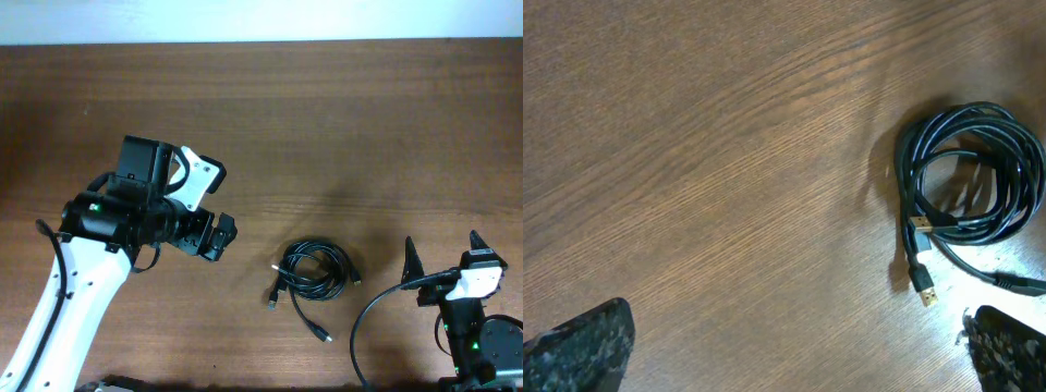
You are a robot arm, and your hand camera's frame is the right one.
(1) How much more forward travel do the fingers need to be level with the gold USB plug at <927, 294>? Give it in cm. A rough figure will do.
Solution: 15 cm
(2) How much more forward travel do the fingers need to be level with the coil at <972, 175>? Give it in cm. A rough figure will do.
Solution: 21 cm
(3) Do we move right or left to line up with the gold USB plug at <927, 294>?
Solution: right
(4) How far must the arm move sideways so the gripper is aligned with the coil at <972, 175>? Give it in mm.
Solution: right by 143 mm
